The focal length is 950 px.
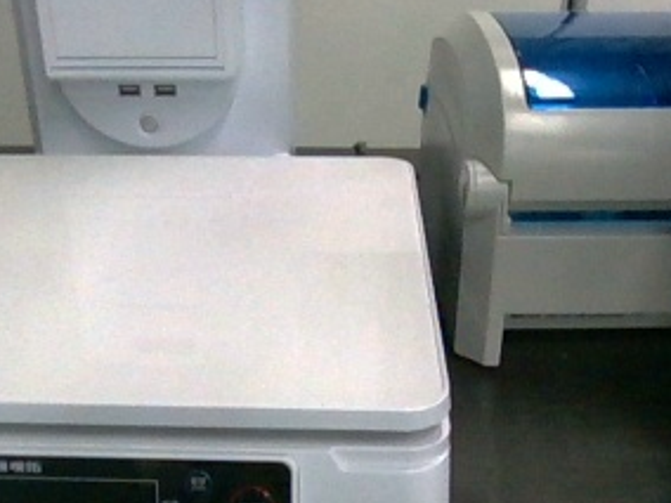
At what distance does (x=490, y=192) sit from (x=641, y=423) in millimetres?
145

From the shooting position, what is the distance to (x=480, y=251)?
517mm

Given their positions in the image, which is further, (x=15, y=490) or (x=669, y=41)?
(x=669, y=41)

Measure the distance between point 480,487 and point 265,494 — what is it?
13.3 cm

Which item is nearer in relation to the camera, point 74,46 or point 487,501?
point 487,501

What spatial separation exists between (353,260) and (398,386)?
0.374 ft

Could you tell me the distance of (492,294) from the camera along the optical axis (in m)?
0.52

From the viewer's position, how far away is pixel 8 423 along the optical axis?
358 millimetres

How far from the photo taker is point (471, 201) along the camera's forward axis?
0.50m

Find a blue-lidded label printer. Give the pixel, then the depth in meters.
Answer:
[627,178], 0.500 meters

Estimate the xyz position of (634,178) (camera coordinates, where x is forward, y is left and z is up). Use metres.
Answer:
(0.500, -0.152, 0.036)

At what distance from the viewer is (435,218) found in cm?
60.4

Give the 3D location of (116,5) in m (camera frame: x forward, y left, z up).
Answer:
(0.609, 0.136, 0.151)

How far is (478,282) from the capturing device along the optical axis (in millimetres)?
526

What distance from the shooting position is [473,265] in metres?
0.52

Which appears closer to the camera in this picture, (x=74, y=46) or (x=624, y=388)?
(x=624, y=388)

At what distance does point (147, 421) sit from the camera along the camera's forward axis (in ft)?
1.16

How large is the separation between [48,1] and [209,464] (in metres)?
0.37
